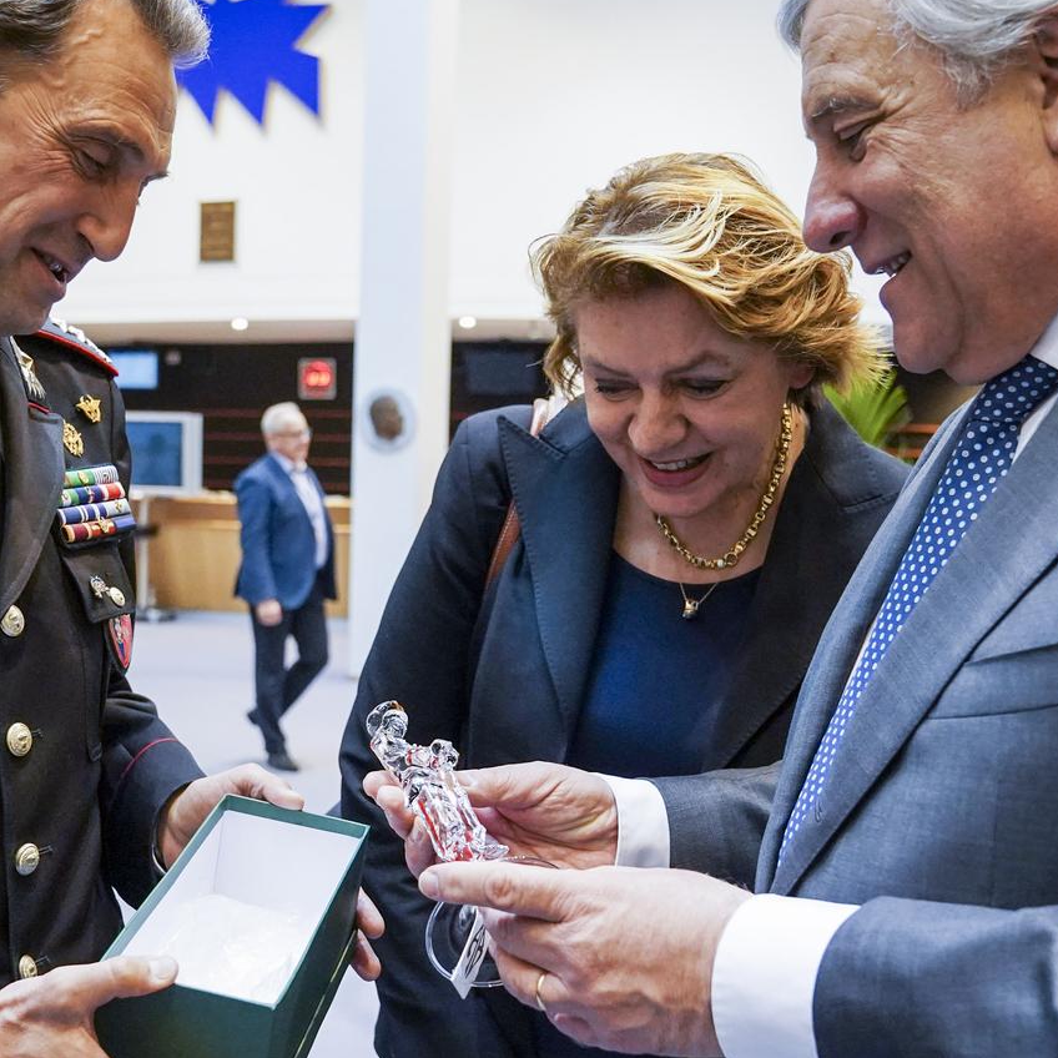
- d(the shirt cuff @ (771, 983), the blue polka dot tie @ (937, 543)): 37 centimeters
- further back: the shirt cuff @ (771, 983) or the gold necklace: the gold necklace
